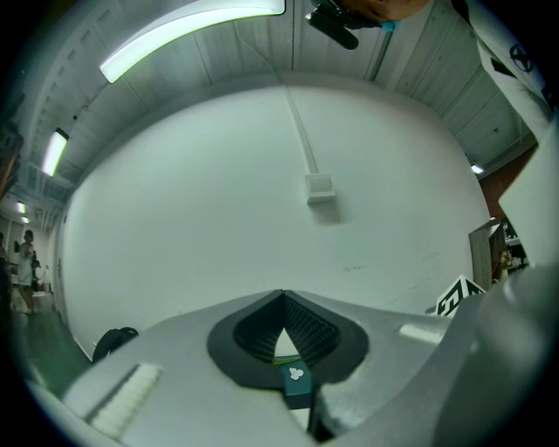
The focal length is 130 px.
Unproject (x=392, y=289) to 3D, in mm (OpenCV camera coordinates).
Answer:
(370, 214, 337)

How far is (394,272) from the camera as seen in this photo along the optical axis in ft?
1.150

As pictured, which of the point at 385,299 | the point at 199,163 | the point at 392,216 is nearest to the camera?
the point at 385,299

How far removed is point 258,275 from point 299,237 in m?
0.161

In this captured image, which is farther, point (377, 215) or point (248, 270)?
point (377, 215)

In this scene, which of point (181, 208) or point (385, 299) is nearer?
point (385, 299)

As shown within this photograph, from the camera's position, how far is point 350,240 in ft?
1.252

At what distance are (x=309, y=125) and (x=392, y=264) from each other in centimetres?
64.6

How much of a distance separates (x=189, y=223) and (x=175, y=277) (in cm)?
19.2

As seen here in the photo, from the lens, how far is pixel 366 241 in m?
0.379

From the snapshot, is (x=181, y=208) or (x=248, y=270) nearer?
(x=248, y=270)

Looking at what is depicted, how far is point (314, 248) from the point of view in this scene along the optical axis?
14.94 inches

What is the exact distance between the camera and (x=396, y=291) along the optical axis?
13.19 inches

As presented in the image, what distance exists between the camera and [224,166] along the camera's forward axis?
45.9cm

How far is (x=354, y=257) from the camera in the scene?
0.369 metres

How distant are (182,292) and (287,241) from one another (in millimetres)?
392

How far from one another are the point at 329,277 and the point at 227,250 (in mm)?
315

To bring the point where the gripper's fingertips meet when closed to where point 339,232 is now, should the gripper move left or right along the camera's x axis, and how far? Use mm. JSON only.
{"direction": "right", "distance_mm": 171}

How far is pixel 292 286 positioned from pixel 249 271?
0.430 feet

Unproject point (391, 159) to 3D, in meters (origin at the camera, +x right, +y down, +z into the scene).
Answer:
(0.500, -0.299, 0.459)

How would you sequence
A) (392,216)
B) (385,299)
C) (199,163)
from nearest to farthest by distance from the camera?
(385,299)
(392,216)
(199,163)

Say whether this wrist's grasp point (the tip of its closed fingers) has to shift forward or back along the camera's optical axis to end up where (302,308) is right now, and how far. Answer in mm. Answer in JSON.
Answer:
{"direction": "back", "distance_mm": 29}

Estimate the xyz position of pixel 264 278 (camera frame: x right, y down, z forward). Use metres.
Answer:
(-0.049, 0.154, 0.362)

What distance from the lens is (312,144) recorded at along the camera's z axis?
472 millimetres

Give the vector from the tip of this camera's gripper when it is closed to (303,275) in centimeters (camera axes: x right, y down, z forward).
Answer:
(5.5, 9.0, 25.2)

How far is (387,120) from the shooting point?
536mm

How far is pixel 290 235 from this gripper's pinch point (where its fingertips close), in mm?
282
